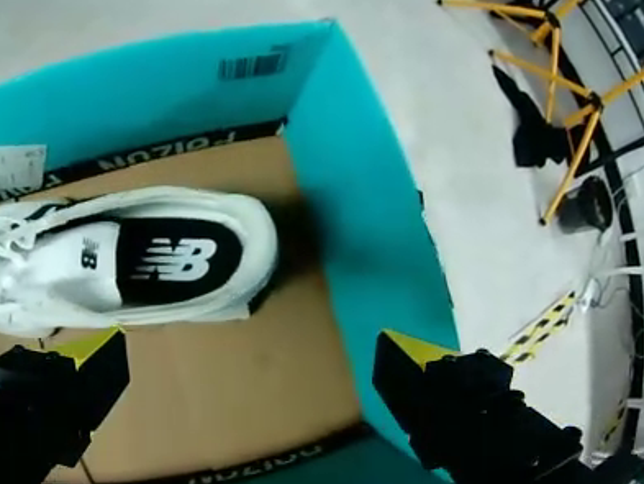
(1) How much distance separates the camera from the point at x=235, y=453?
Solution: 0.247 m
(2) Estimate depth: the point at x=210, y=92.
Solution: 0.191 m
(3) For this image, determine the depth of the point at x=297, y=453.
Solution: 0.255 m
(4) Is the gap between the camera and the point at x=461, y=279 smaller than 2 m?
Solution: Yep
